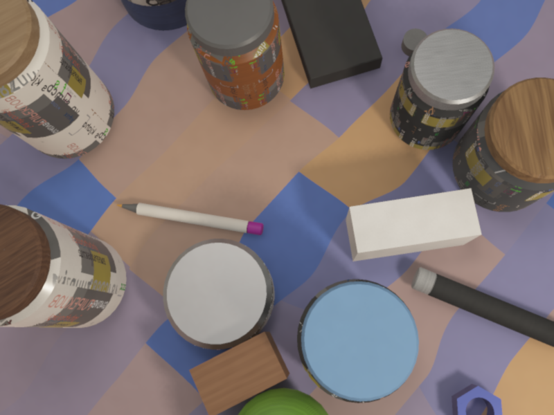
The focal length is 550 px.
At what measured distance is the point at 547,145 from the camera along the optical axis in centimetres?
36.7

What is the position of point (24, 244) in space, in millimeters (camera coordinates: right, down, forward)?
(-147, 22, 323)

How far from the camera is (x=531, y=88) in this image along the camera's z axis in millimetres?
377

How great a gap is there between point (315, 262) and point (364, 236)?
63mm

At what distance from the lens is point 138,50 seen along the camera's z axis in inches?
20.11

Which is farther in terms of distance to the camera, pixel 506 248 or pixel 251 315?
pixel 506 248

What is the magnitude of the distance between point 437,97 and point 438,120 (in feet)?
0.092

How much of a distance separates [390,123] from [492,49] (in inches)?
4.47

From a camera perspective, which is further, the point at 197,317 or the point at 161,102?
the point at 161,102

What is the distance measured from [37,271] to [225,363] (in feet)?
0.484

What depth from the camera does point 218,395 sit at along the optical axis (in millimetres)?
392

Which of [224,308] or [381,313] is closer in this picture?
[381,313]

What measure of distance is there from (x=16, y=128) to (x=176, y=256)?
0.518 ft

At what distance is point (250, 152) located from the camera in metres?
0.482

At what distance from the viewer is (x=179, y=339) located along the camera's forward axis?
1.480 ft

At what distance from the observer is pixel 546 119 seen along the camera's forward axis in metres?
0.371

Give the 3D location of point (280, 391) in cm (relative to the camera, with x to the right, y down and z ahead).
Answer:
(0.3, 13.1, 39.4)

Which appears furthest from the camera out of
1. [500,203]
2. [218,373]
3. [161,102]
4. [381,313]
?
[161,102]

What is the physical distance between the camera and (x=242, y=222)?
1.506 feet

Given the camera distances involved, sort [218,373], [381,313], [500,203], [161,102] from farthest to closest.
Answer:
[161,102] > [500,203] > [218,373] > [381,313]

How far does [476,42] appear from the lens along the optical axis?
0.385 meters

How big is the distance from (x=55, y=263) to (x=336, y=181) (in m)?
0.236

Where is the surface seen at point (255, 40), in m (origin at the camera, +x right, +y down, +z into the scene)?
(-0.015, -0.117, 0.387)
